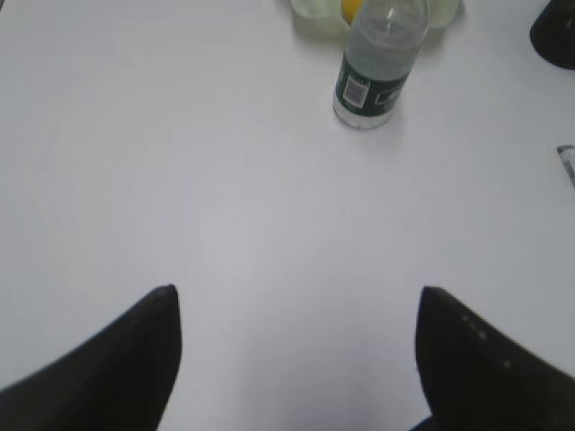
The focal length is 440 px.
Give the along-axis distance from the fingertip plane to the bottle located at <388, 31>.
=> around 24.6 cm
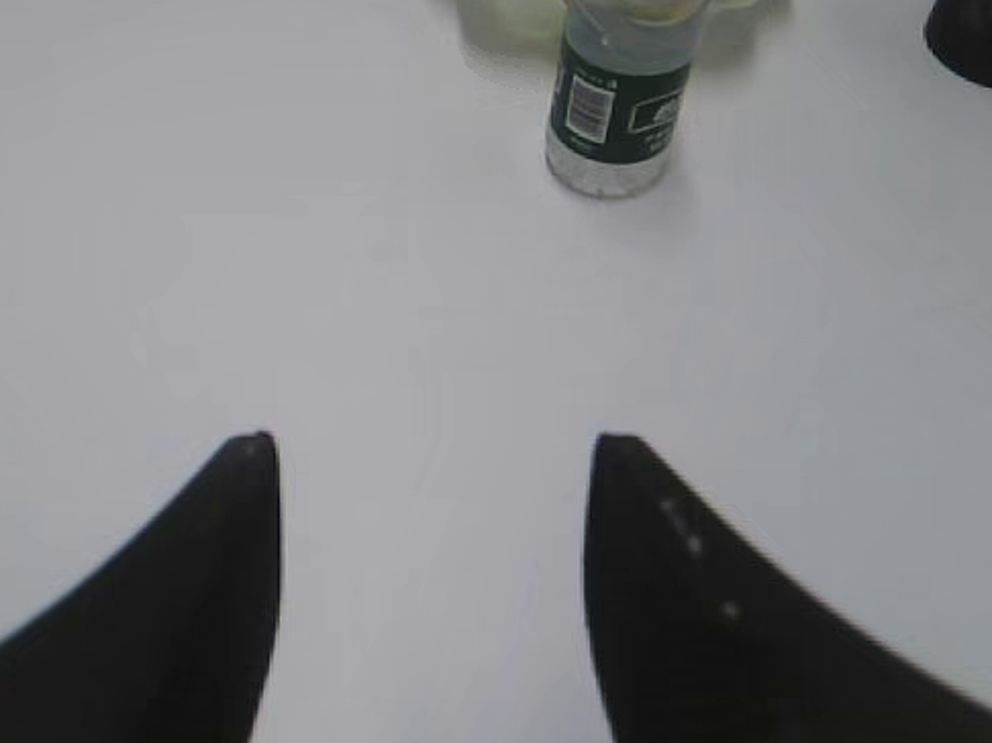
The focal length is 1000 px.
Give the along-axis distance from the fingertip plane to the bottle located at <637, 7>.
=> around 31.1 cm
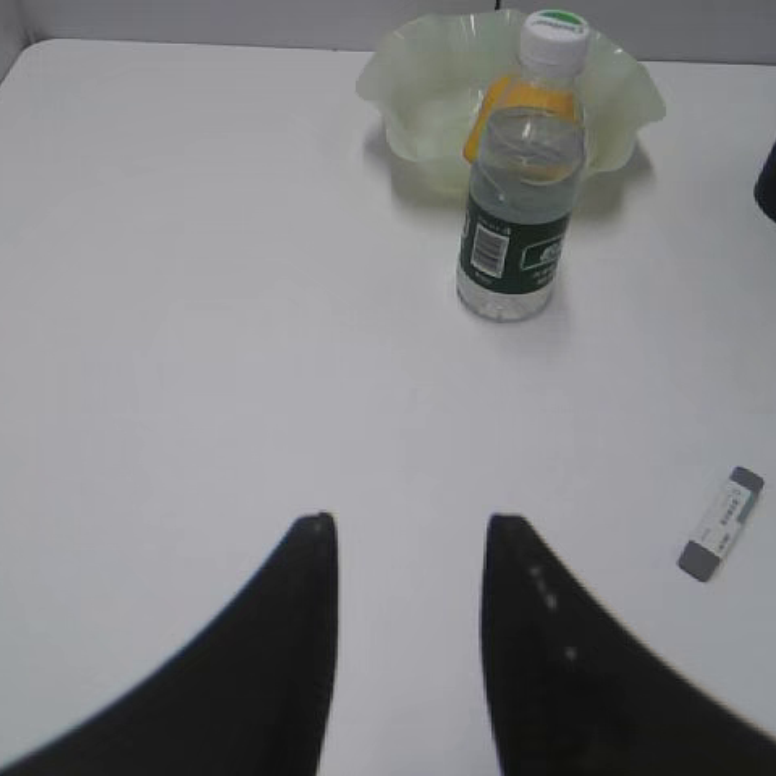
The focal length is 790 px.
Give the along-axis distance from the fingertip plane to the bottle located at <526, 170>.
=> around 30.8 cm
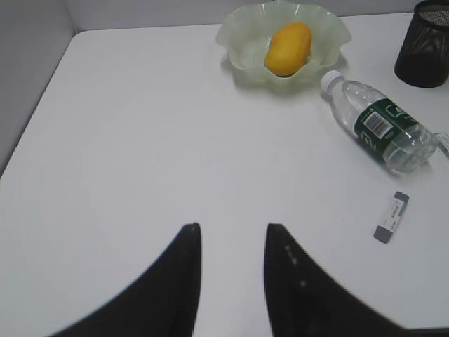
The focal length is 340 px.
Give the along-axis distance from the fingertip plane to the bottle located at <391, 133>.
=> around 28.9 cm
